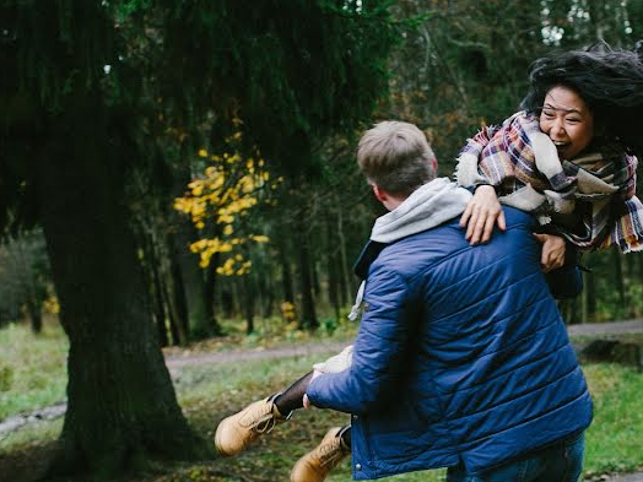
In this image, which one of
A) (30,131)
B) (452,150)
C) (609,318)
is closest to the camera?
(30,131)

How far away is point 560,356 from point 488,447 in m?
0.35

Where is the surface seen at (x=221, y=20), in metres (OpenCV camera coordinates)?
(-0.79, -1.76, 6.62)

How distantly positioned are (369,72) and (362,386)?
17.8 feet

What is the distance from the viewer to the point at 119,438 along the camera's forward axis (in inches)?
333

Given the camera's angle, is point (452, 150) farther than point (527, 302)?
Yes

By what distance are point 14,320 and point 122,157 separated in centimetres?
3792

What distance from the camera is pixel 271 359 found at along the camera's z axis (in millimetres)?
17189

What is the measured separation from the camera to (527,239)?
250 cm

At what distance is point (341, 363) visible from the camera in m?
2.72

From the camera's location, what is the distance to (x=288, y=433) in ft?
33.8

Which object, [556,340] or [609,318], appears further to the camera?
[609,318]

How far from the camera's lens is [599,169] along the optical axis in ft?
9.03

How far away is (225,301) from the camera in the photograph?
3757 cm

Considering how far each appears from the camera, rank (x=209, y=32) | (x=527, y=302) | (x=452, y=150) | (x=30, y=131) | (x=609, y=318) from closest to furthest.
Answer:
(x=527, y=302), (x=209, y=32), (x=30, y=131), (x=452, y=150), (x=609, y=318)

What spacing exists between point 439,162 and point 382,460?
32.8 feet

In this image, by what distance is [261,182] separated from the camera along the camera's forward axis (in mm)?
12738

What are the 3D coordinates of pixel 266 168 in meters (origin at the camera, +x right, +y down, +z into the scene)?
(-0.58, -0.78, 8.93)

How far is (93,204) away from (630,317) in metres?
15.2

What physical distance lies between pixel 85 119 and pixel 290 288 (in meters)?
18.6

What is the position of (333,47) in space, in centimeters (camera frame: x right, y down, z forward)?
(10, -167, 713)

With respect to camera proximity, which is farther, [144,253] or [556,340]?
[144,253]

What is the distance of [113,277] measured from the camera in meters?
8.47
